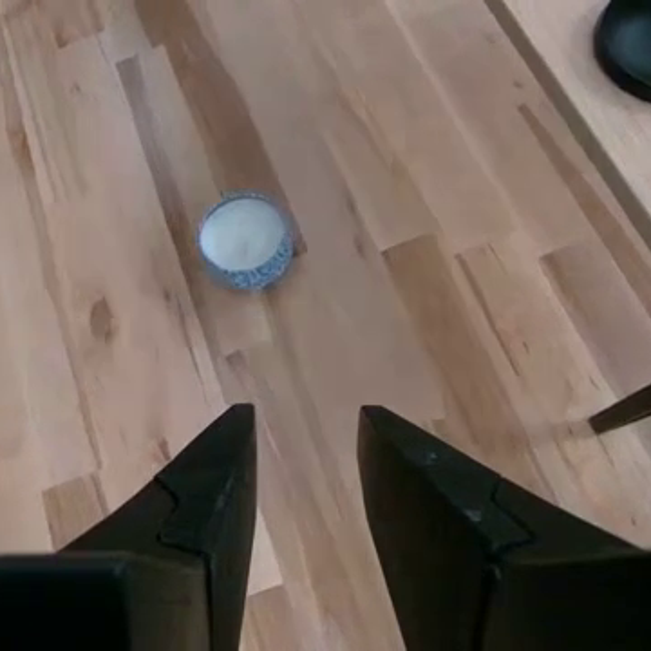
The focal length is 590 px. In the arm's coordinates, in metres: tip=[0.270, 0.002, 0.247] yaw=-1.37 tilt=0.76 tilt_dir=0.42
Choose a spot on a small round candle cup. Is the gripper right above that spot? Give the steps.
Small round candle cup: at (243, 234)
Going straight down, the gripper lands at: (366, 516)
Offset right in the picture ≈ -0.068 m
Offset up in the picture ≈ 0.175 m
Picture right, in the arm's axes = (cos(yaw), sin(yaw)) = (cos(-1.37), sin(-1.37)) = (0.199, -0.980)
Picture up, in the arm's axes = (-sin(yaw), cos(yaw)) = (0.980, 0.199)
Move = offset right · picture right + offset up · picture up = -0.068 · (0.199, -0.980) + 0.175 · (0.980, 0.199) = (0.158, 0.101) m
Target = tip + move = (0.270, 0.002) + (0.158, 0.101) = (0.428, 0.103) m
Length of the move = √(0.158² + 0.101²) = 0.188 m
Lined up (within 0.02 m)? 0.188 ≥ 0.02, so no
